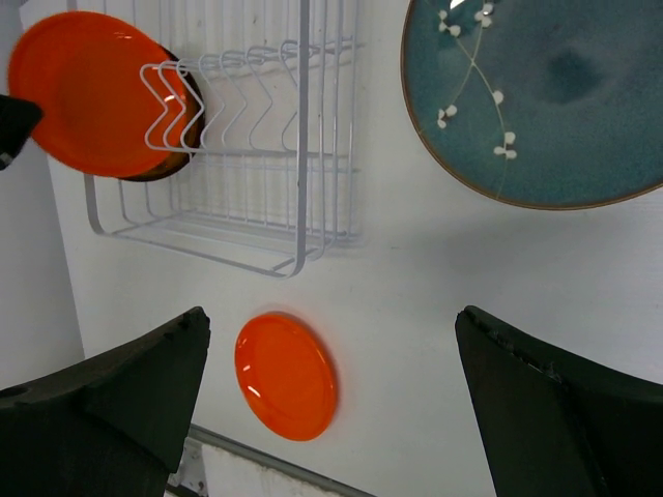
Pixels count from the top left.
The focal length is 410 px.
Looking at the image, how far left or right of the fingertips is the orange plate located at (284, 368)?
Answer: 5.7cm left
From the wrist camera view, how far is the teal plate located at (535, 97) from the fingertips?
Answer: 22.1cm
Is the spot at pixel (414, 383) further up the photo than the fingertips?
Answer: no
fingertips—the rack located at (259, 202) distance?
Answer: 32.7cm
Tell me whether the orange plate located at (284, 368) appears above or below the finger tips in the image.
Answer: below
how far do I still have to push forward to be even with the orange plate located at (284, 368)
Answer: 13.2cm
